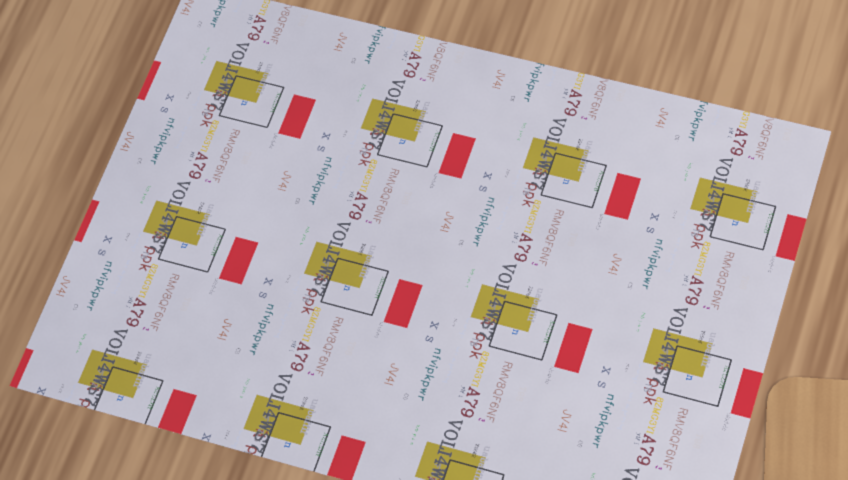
The distance between the camera and the surface at (603, 263) comes out to 36 inches.
The distance between the camera and the surface at (282, 81) comes out to 39 inches.
The distance between the camera and the surface at (387, 30) comes out to 39 inches.
The distance between the camera and the surface at (141, 97) comes out to 39 inches.
The distance between the camera and the surface at (294, 338) comes out to 36 inches.
The distance between the camera and the surface at (702, 280) comes out to 36 inches.
The surface at (100, 87) sits 39 inches from the camera.
The Euclidean distance from the surface at (603, 263) to the surface at (100, 87) measures 9 inches.
